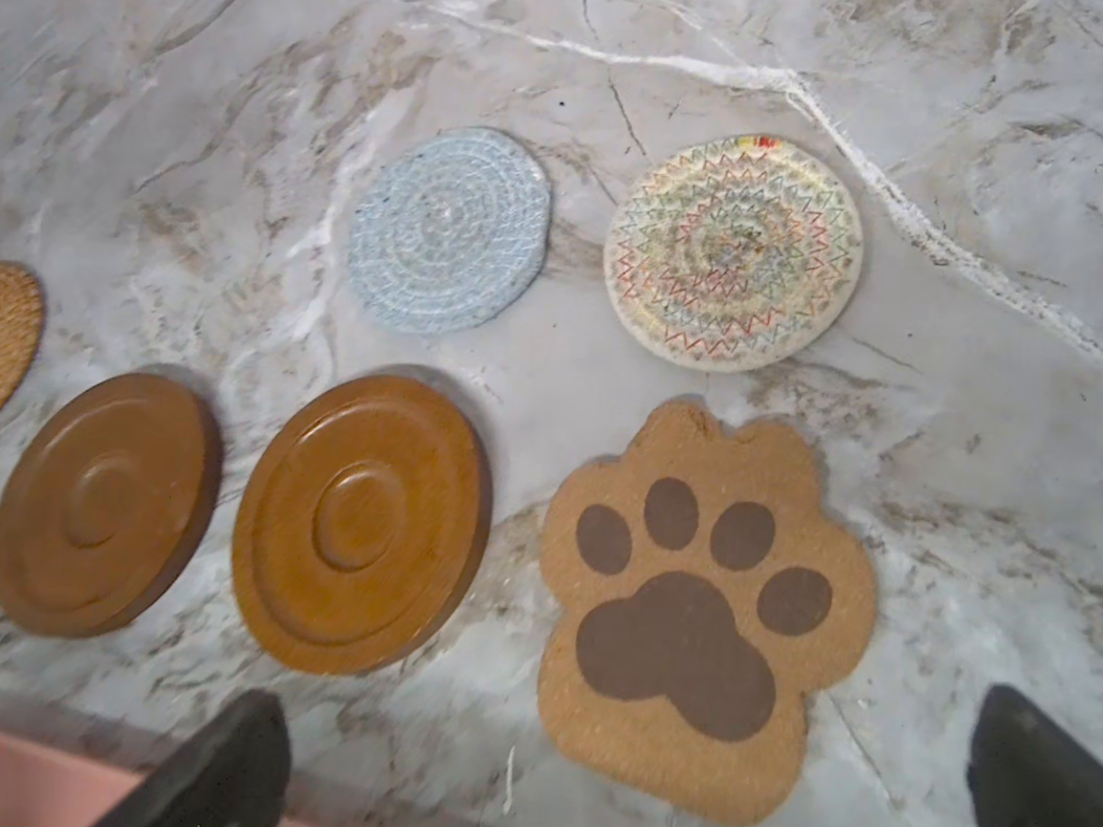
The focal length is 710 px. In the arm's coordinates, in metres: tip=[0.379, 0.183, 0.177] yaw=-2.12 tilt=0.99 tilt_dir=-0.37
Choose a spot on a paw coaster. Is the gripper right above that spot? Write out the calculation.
Paw coaster: pixel (703, 571)
Going straight down, the gripper lands at: (744, 729)
Offset right in the image ≈ -0.010 m
Offset up in the image ≈ 0.045 m
Image right, in the arm's axes = (cos(yaw), sin(yaw)) = (cos(-2.12), sin(-2.12)) = (-0.522, -0.853)
Image up, in the arm's axes = (-sin(yaw), cos(yaw)) = (0.853, -0.522)
Move = offset right × image right + offset up × image up = -0.010 × (-0.522, -0.853) + 0.045 × (0.853, -0.522) = (0.044, -0.015) m
New position = tip + move = (0.379, 0.183) + (0.044, -0.015) = (0.423, 0.168) m
Distance to move = √(0.044² + (-0.015)²) = 0.046 m
Lined up (within 0.02 m)? 0.046 ≥ 0.02, so no
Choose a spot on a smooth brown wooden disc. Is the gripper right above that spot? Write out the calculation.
Smooth brown wooden disc: pixel (361, 527)
Going straight down, the gripper lands at: (744, 729)
Offset right in the image ≈ -0.147 m
Offset up in the image ≈ 0.068 m
Image right, in the arm's axes = (cos(yaw), sin(yaw)) = (cos(-2.12), sin(-2.12)) = (-0.522, -0.853)
Image up, in the arm's axes = (-sin(yaw), cos(yaw)) = (0.853, -0.522)
Move = offset right × image right + offset up × image up = -0.147 × (-0.522, -0.853) + 0.068 × (0.853, -0.522) = (0.135, 0.090) m
New position = tip + move = (0.379, 0.183) + (0.135, 0.090) = (0.514, 0.273) m
Distance to move = √(0.135² + 0.090²) = 0.162 m
Lined up (within 0.02 m)? 0.162 ≥ 0.02, so no
